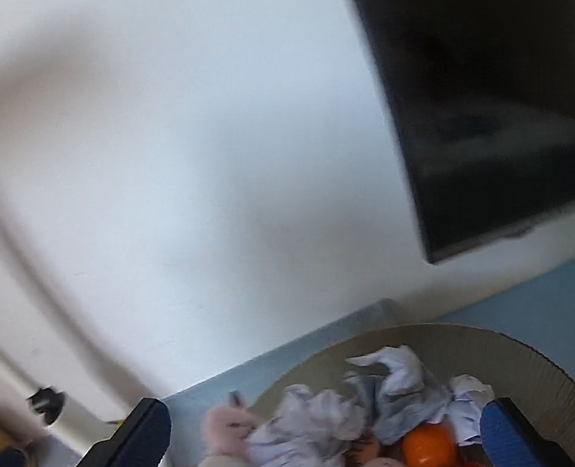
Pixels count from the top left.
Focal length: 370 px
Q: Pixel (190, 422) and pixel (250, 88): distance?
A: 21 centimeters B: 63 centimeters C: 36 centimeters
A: C
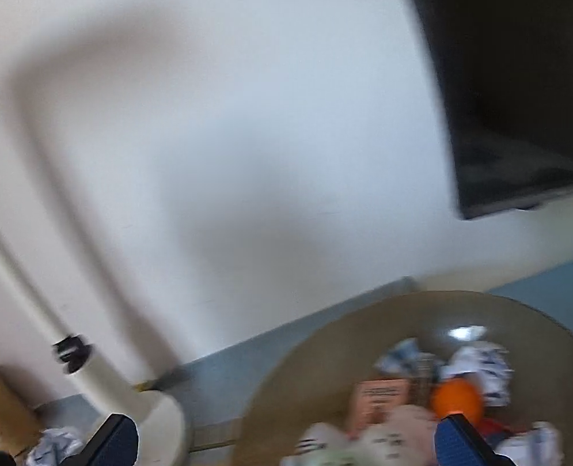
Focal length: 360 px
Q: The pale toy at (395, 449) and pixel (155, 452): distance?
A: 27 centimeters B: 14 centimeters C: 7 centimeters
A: A
